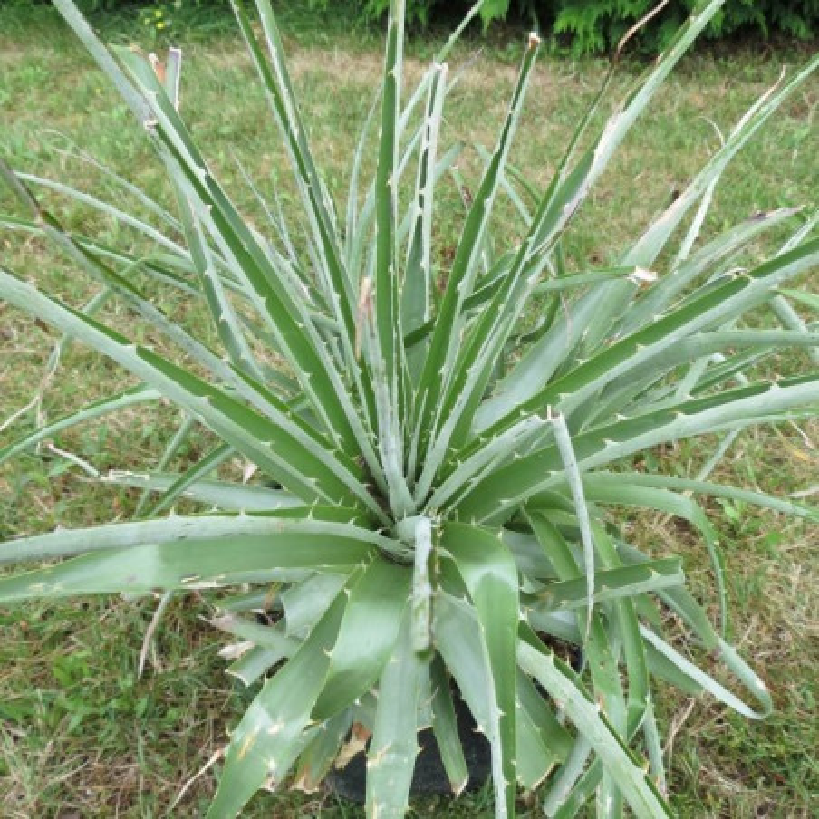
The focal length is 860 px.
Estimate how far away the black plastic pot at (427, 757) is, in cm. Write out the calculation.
Opposite edges: (337, 795), (472, 715)
Physical size ≈ 21.9 cm
Size in the image = √((472 - 337)² + (795 - 715)²) = 157 px
Depth = focal length × physical size / size in the image = 860 × 21.9 / 157 = 120.0 cm
